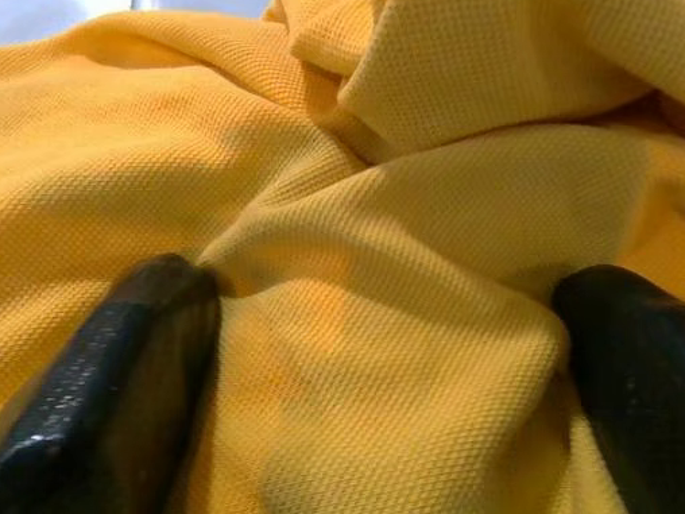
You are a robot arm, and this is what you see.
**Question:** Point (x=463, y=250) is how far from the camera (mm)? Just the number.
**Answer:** 85

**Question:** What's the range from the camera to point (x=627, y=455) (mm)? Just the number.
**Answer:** 71

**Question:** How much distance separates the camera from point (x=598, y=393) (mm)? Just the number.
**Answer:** 78

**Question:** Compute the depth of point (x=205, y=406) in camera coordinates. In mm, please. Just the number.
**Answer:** 82

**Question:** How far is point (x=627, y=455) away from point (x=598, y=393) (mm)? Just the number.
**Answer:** 10

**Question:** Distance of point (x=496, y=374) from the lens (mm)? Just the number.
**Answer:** 75

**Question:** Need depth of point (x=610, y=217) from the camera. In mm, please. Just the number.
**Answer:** 86

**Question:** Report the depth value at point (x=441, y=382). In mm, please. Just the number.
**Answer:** 75

